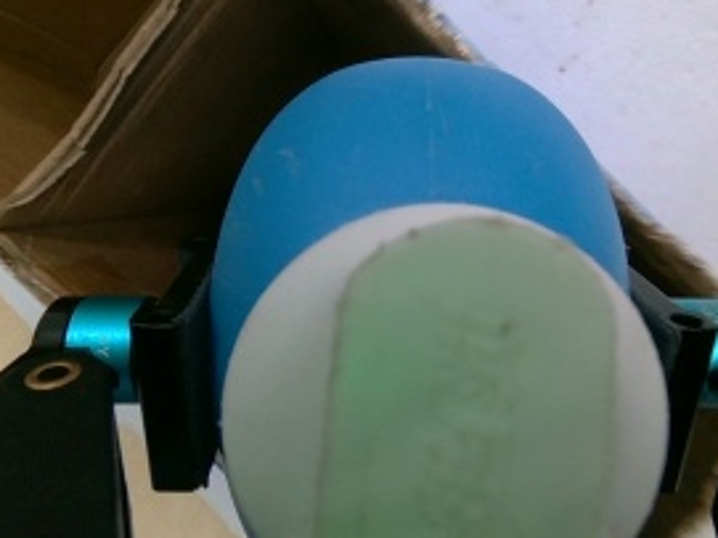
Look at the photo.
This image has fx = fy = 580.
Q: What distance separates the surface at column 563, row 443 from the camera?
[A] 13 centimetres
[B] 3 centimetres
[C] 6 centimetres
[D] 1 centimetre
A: [C]
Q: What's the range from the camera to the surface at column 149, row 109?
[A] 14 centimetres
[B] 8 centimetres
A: [A]
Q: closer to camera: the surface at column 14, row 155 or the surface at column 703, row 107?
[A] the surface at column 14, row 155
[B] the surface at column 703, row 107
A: [A]
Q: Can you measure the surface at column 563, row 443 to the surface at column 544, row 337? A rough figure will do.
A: 1 centimetre
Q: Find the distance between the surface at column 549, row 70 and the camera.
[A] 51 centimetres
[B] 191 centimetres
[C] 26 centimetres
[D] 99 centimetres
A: [C]
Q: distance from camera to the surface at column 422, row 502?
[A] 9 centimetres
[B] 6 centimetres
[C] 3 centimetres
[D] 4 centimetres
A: [B]
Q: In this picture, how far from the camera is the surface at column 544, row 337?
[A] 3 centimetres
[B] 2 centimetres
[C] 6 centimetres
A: [C]
